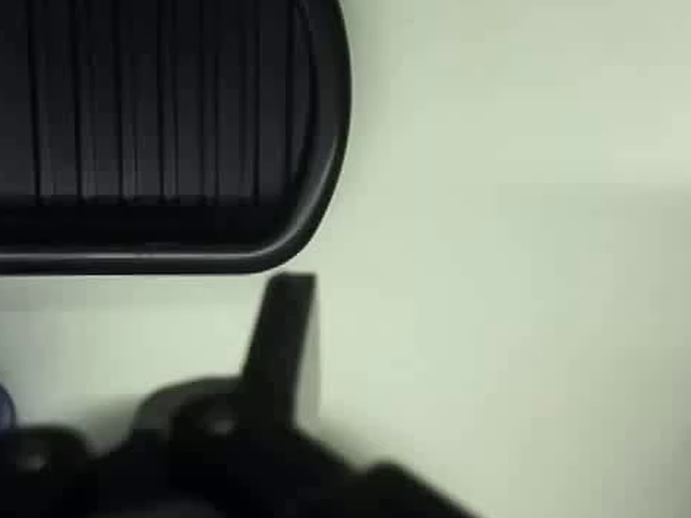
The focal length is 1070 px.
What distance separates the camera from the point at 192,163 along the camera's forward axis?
0.479 metres

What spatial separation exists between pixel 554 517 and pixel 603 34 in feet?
0.803

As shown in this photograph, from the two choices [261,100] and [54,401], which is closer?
[261,100]

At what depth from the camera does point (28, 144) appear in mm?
472

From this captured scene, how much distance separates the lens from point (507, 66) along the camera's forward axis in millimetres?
475

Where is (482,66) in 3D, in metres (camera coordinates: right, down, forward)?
(0.062, -0.087, 0.474)

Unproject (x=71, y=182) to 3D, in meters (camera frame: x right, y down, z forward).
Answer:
(-0.121, -0.034, 0.478)

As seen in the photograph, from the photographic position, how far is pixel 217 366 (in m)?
0.510

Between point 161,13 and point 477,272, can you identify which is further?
point 477,272

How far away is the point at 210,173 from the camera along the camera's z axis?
18.94 inches

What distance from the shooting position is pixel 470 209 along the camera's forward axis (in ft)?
1.626

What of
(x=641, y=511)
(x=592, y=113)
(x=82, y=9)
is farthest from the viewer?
(x=641, y=511)

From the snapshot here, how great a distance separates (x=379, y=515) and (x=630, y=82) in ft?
1.377

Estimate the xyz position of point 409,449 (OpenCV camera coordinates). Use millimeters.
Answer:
(32, 93, 534)

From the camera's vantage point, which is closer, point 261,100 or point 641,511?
point 261,100

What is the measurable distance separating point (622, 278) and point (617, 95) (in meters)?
0.090

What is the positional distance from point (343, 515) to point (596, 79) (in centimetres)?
41.5

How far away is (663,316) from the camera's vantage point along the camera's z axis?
0.520 m

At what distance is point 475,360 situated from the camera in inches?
20.47

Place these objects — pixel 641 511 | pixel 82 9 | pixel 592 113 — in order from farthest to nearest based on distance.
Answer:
pixel 641 511, pixel 592 113, pixel 82 9

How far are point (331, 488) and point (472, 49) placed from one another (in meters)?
0.394

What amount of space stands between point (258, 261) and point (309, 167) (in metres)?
0.047

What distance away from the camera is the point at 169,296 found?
49.7cm
